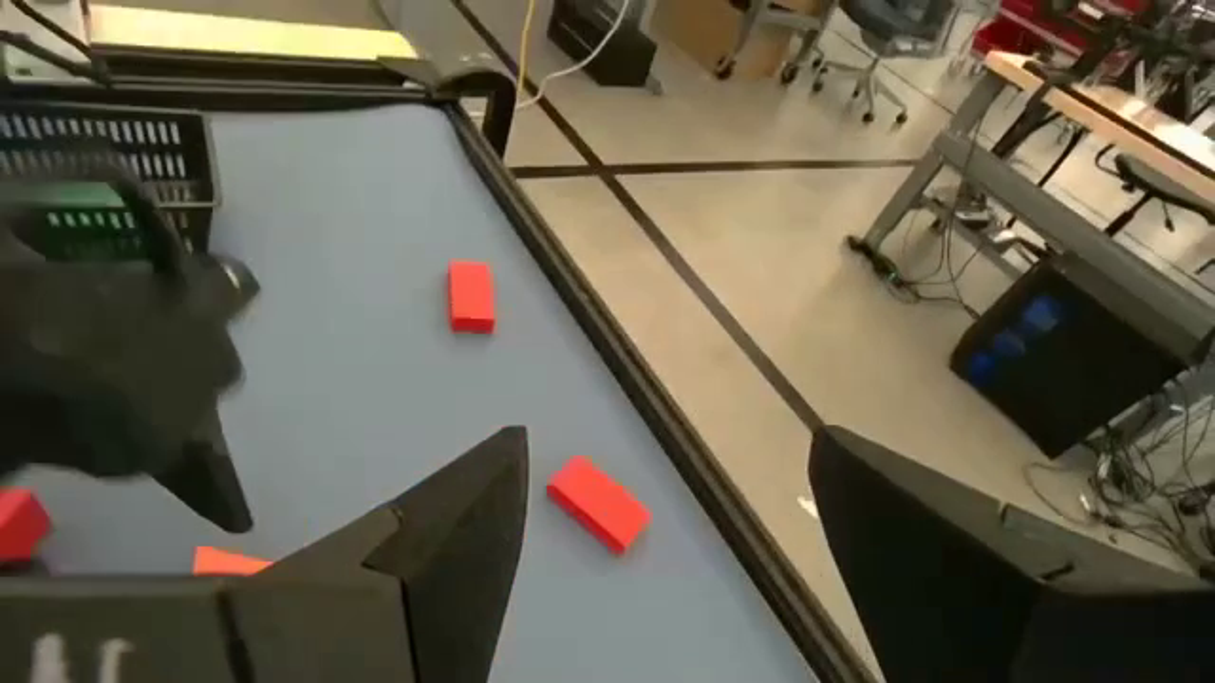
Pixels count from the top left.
What is the distance between the camera and the red block located at (600, 503)? Answer in a sentence.
Answer:
From where the picture was taken, the red block located at (600, 503) is about 360 millimetres away.
Can I get the width of the red block located at (600, 503)? Answer in a sentence.
Answer:
The breadth of the red block located at (600, 503) is about 31 millimetres.
How long is the red block located at (600, 503) at its longest point? Answer in a sentence.
Answer:
The longest visible dimension of the red block located at (600, 503) is 58 millimetres.
